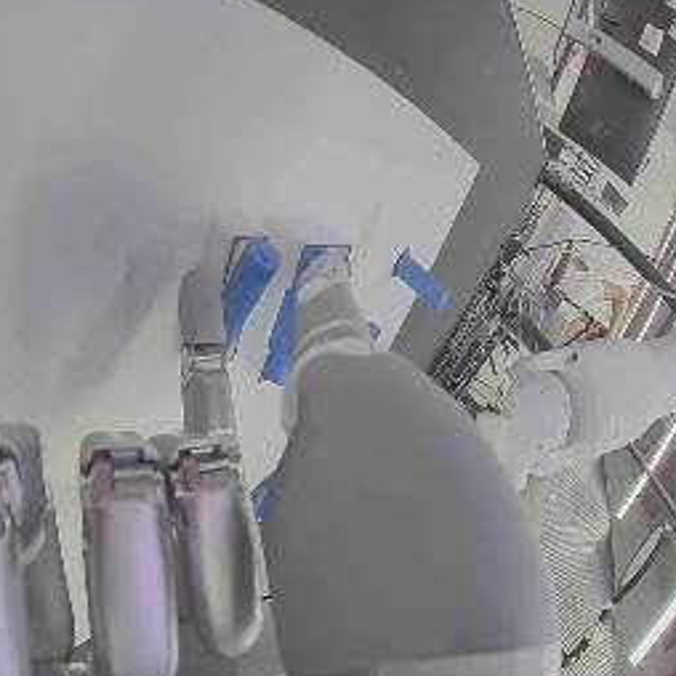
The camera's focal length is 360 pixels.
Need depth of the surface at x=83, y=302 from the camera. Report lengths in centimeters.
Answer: 10.2 centimeters.
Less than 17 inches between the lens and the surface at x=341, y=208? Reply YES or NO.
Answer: YES.
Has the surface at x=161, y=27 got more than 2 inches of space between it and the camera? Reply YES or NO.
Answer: YES.
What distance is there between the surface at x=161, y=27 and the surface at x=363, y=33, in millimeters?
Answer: 93 millimeters.
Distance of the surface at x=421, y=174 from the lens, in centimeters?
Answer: 24.2 centimeters.
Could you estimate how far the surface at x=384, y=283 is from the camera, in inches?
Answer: 11.1 inches.
